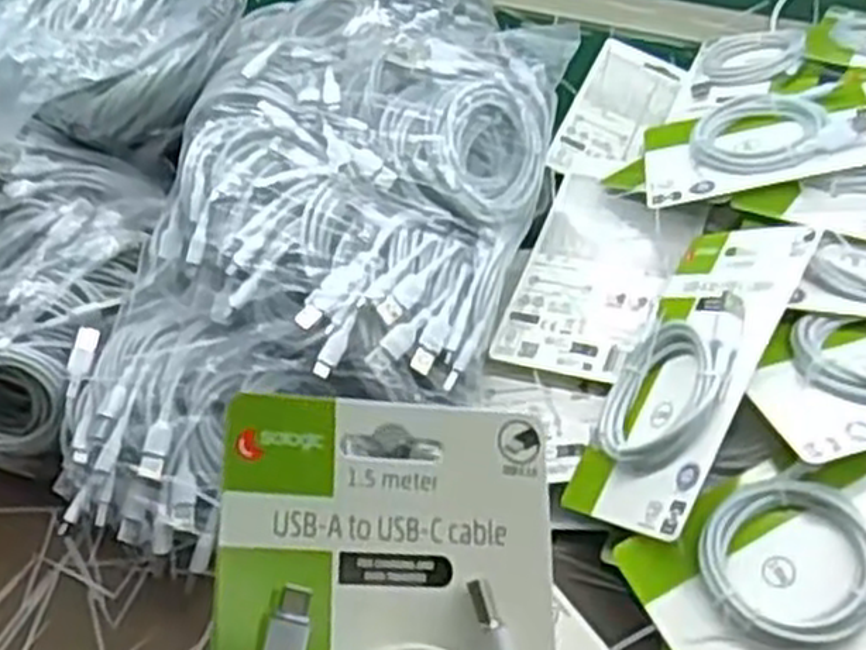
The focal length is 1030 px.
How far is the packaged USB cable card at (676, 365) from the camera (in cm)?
55.0
